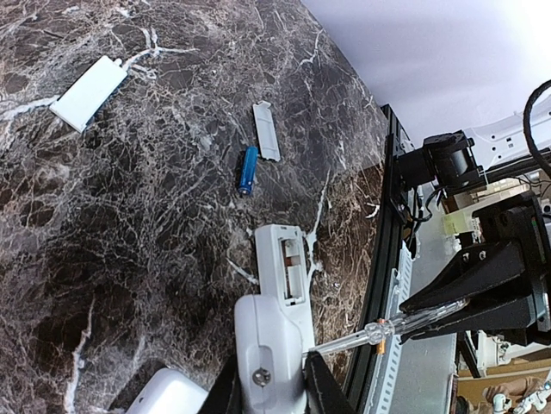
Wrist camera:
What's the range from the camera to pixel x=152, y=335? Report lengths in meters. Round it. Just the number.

0.15

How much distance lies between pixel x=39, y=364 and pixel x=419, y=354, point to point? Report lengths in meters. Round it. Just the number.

0.50

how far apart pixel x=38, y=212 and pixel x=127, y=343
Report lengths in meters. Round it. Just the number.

0.09

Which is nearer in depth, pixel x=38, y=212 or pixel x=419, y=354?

pixel x=38, y=212

